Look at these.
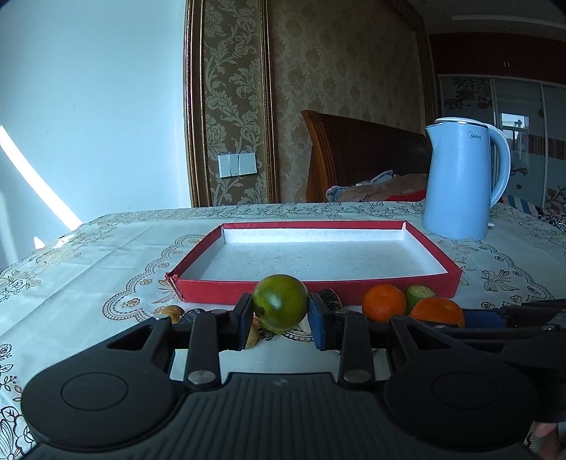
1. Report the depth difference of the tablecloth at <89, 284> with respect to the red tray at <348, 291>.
6.6 cm
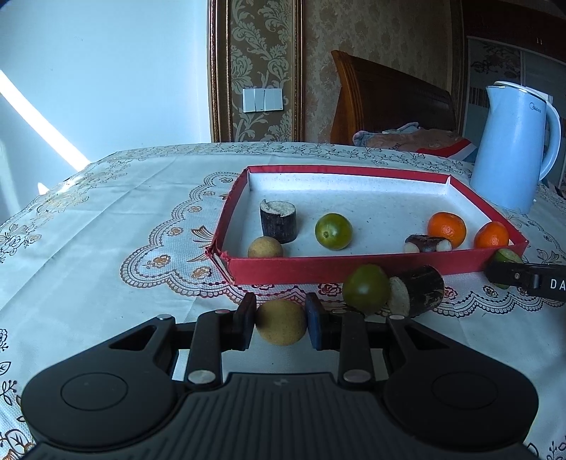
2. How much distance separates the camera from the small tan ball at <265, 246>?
20.5 cm
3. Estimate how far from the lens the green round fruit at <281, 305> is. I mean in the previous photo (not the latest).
13.9 cm
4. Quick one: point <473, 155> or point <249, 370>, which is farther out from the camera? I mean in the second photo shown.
point <473, 155>
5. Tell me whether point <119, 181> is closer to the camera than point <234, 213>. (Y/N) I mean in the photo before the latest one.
N
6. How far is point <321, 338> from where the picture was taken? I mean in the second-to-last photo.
10.3 cm
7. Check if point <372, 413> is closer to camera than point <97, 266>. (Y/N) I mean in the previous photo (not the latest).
Y
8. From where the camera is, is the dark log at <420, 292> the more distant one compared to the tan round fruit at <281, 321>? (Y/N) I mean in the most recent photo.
Y
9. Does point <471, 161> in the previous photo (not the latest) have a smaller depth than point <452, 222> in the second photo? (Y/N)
N
